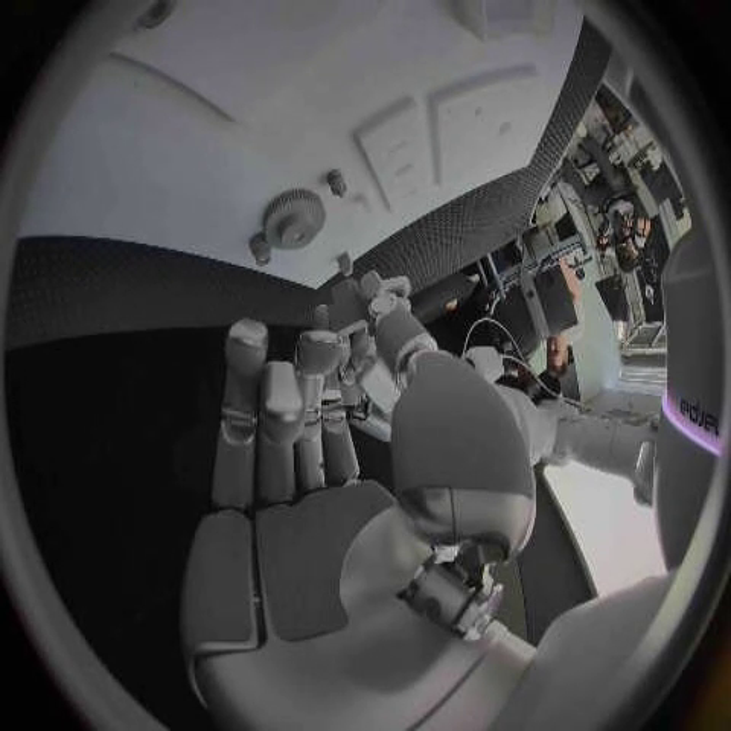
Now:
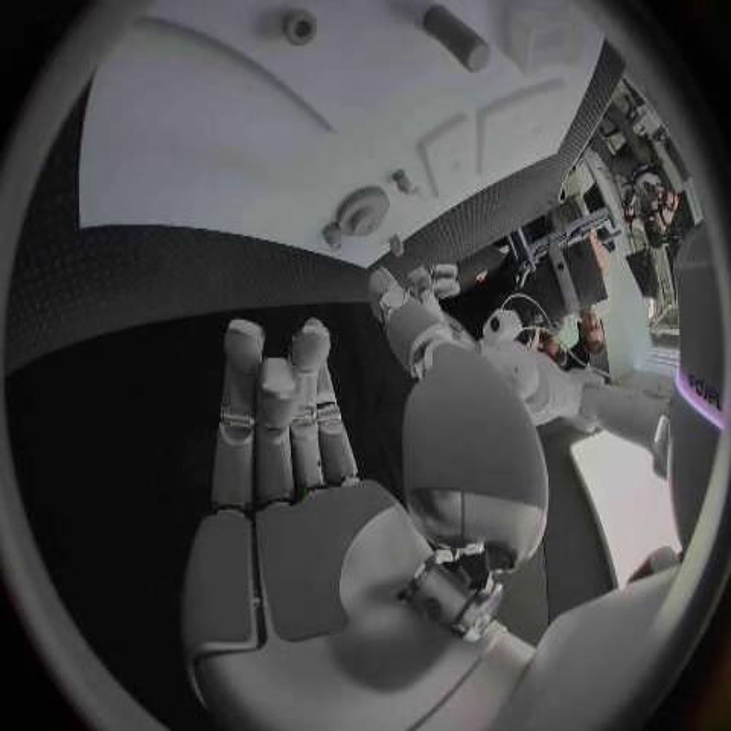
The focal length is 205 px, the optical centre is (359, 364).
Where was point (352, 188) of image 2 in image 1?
[278, 190]
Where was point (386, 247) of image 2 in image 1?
[335, 266]
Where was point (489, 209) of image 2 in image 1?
[453, 229]
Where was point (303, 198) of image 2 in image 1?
[219, 203]
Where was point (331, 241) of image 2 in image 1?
[257, 254]
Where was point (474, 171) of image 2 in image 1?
[431, 180]
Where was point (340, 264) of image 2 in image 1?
[283, 283]
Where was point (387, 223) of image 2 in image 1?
[326, 236]
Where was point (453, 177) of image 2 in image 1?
[405, 184]
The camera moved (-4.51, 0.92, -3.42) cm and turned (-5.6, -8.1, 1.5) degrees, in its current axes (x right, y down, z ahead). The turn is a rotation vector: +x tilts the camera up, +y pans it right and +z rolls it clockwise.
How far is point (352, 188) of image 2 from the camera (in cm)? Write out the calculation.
In image 1: (278, 190)
Lens distortion: too large to triangulate
Depth by eye ≈ 17.1 cm
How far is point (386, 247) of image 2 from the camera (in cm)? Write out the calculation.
In image 1: (335, 266)
Lens distortion: too large to triangulate
Depth by eye ≈ 33.5 cm
